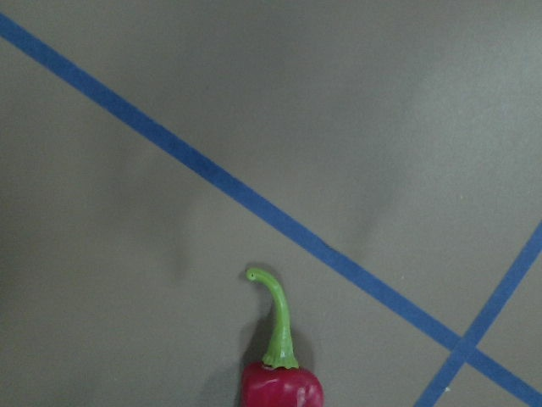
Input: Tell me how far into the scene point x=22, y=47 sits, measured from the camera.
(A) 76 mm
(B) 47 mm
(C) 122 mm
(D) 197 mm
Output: (D)
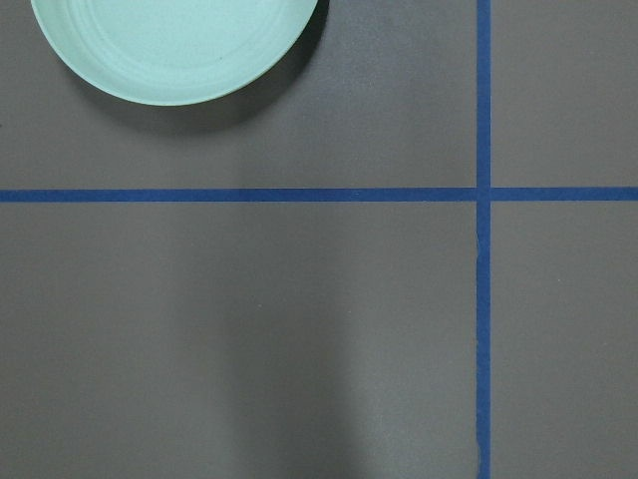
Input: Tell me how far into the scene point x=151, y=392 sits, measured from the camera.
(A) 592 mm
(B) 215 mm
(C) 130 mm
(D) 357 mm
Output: (D)
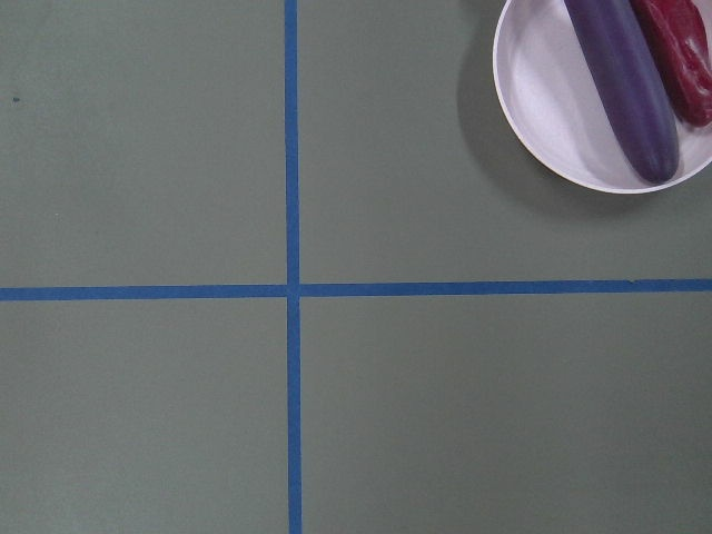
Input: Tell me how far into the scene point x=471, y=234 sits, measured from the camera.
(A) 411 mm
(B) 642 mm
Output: (A)
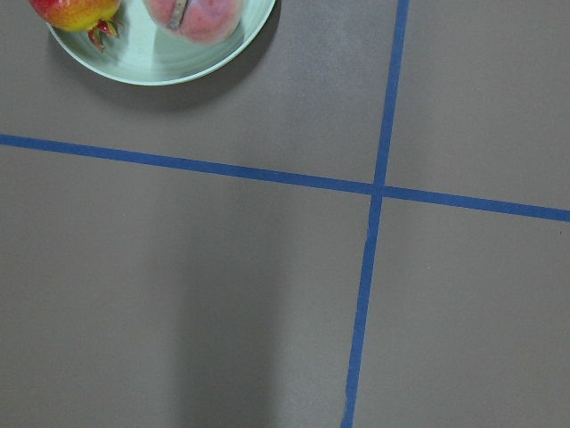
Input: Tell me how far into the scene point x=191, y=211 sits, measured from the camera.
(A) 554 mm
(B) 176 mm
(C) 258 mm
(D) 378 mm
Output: (D)
